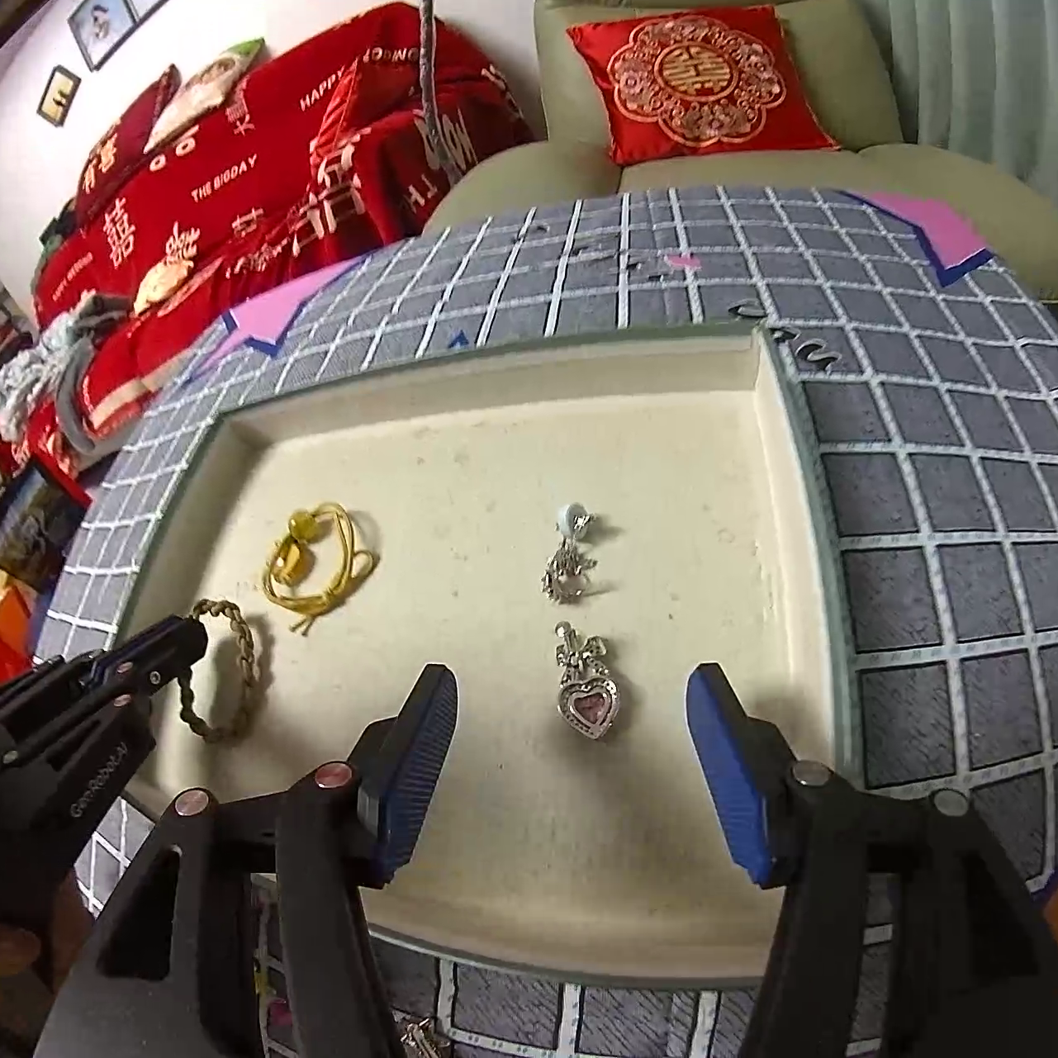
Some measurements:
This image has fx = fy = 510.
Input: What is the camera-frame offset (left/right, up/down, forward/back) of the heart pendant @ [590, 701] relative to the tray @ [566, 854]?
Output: right: 7 mm / up: 42 mm / forward: 21 mm
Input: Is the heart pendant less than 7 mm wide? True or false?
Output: false
